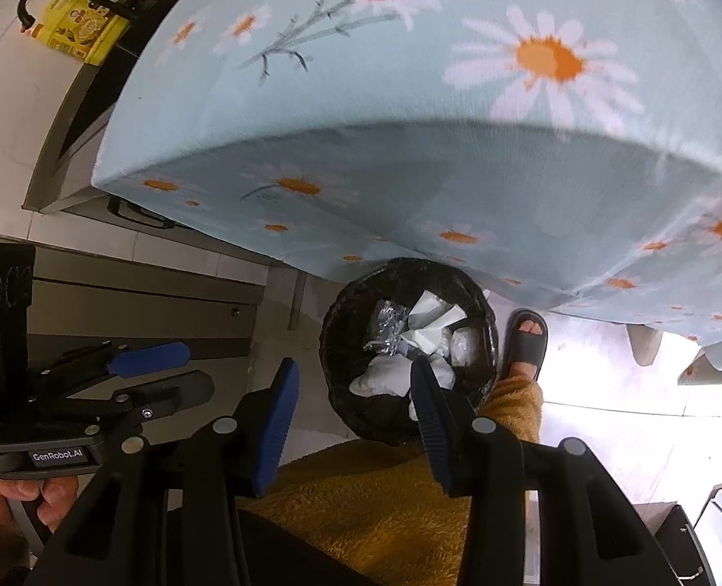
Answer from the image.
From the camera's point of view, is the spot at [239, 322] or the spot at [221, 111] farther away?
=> spot at [239, 322]
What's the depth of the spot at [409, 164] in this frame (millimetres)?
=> 102
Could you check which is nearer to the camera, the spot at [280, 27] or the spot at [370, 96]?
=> spot at [370, 96]
